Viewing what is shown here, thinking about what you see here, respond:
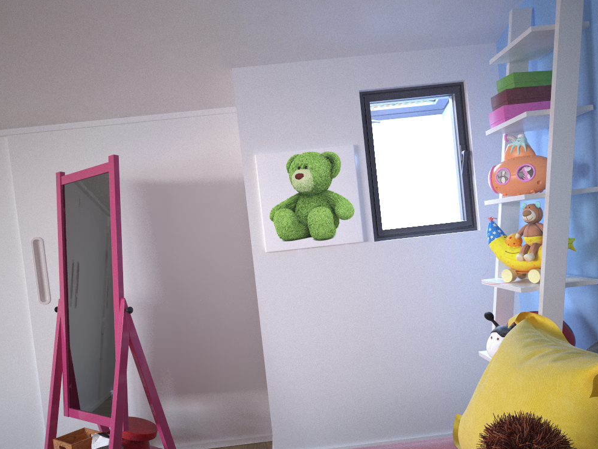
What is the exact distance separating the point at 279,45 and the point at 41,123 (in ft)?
4.28

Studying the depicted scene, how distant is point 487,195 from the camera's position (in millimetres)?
2481

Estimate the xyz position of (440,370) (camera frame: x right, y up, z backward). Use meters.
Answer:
(0.66, -0.68, -2.45)

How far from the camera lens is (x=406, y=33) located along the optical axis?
2.34 metres

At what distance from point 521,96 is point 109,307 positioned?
182cm

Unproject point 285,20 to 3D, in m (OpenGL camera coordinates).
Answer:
(-0.05, 0.80, -2.16)

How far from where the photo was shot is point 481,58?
2.49 metres

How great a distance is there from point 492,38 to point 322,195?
1.04m

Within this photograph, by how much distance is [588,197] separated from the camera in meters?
1.88

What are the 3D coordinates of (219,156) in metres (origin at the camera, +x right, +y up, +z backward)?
(-0.41, 0.35, -2.80)

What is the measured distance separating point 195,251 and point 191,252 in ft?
0.06

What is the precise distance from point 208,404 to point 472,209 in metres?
1.66

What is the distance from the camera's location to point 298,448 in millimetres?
2416

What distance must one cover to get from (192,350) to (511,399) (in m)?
2.00

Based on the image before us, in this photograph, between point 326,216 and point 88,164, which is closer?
point 326,216

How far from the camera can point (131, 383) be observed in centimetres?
275

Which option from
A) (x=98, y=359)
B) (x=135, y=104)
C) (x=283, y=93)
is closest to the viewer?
(x=98, y=359)

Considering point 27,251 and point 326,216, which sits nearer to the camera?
point 326,216

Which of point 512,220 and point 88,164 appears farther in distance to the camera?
point 88,164

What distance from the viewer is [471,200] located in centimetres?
252

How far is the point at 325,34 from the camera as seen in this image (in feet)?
7.47

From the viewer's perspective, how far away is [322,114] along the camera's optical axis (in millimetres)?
2456

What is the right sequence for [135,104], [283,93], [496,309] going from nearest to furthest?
[496,309] → [283,93] → [135,104]
